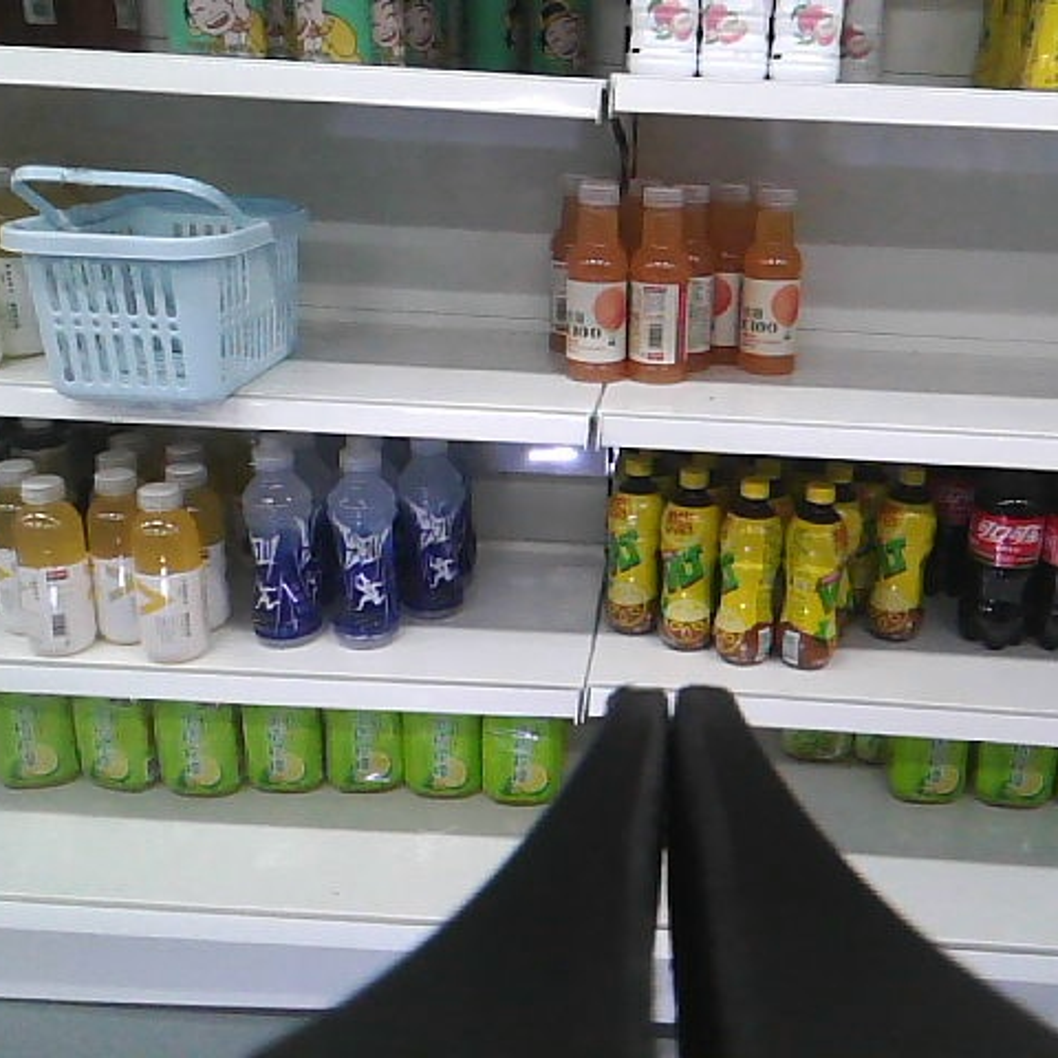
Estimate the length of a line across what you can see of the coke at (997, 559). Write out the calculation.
True size ≈ 6.2 cm
Edge pixels: (971, 556), (1037, 564)
Size in the image = √((1037 − 971)² + (564 − 556)²) = 66 px
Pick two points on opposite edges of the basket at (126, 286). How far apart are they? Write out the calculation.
True size ≈ 25.4 cm
Edge pixels: (28, 280), (296, 299)
Size in the image = √((296 − 28)² + (299 − 280)²) = 269 px
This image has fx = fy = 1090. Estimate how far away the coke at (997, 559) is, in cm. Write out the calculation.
Depth = focal length × true size / size in the image = 1090 × 6.2 / 66 = 102.4 cm
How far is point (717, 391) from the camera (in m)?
1.120
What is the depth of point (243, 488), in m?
1.246
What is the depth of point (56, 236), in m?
0.904
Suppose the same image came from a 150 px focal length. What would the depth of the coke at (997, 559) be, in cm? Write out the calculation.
Depth = focal length × true size / size in the image = 150 × 6.2 / 66 = 14.1 cm
